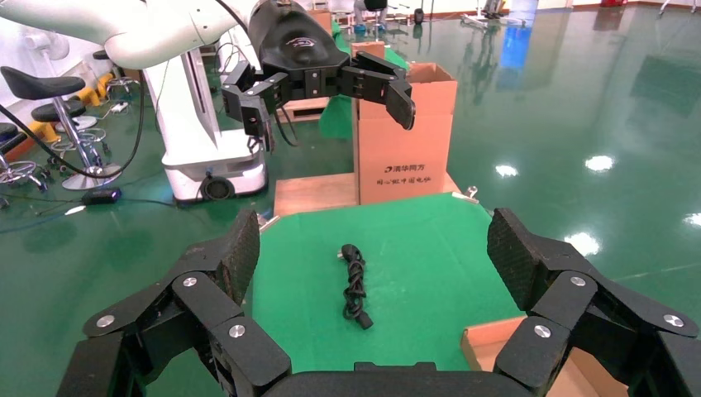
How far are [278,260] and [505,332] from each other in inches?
19.04

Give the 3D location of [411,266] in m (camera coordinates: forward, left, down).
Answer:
(0.781, -0.126, 0.139)

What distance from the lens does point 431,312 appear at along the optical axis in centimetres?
68.1

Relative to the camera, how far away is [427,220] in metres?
0.912

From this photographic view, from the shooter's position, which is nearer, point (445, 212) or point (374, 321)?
point (374, 321)

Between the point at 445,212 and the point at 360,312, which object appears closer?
the point at 360,312

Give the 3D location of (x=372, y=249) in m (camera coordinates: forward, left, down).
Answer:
(0.834, -0.045, 0.108)

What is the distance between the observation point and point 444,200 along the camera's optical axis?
3.227 ft

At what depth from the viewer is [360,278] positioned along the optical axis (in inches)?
29.04

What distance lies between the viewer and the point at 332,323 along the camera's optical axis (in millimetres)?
668

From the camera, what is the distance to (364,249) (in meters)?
0.834

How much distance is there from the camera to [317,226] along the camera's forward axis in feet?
2.997

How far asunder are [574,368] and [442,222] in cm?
42.1

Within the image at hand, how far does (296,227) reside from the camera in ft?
2.994

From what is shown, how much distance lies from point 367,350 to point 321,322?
0.102m

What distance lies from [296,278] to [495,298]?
40.5 centimetres

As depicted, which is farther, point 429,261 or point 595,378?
point 429,261

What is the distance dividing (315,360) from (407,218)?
0.438 metres

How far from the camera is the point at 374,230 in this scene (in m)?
0.891

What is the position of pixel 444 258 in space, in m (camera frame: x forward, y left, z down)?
(0.796, -0.202, 0.124)

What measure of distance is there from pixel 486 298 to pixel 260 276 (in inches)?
18.31
